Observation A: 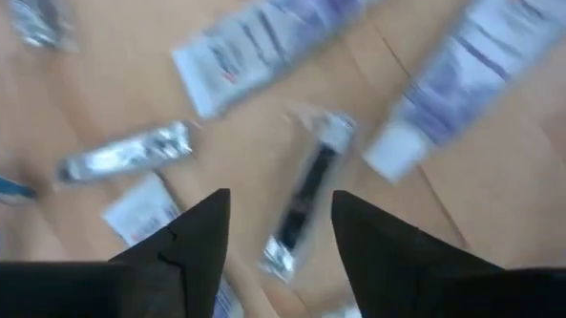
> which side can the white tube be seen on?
Right
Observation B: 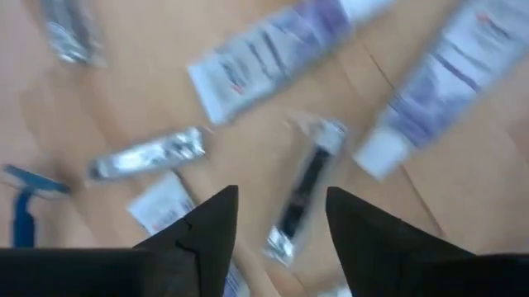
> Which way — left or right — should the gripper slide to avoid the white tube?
Left
